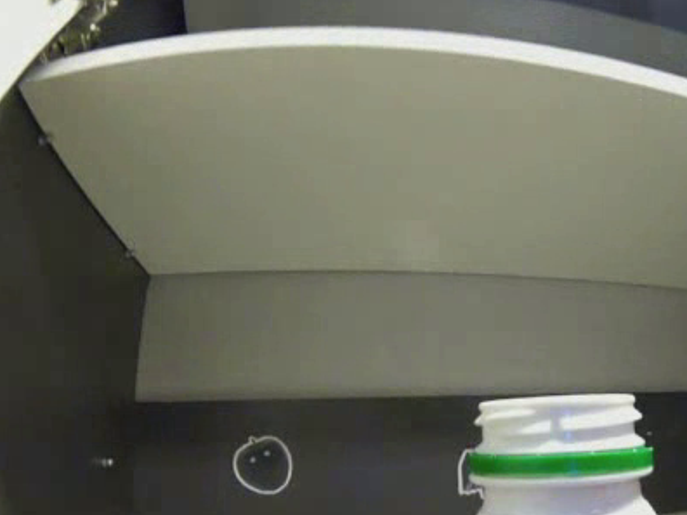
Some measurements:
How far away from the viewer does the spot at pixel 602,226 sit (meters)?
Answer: 0.353 m.
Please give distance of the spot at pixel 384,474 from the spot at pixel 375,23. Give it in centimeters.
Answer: 37.7 cm.
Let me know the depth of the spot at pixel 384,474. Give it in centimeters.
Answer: 35.8 cm.
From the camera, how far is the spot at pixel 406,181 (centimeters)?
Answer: 32.8 cm.
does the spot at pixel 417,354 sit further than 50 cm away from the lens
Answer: Nope.
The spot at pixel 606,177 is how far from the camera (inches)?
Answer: 11.9 in.
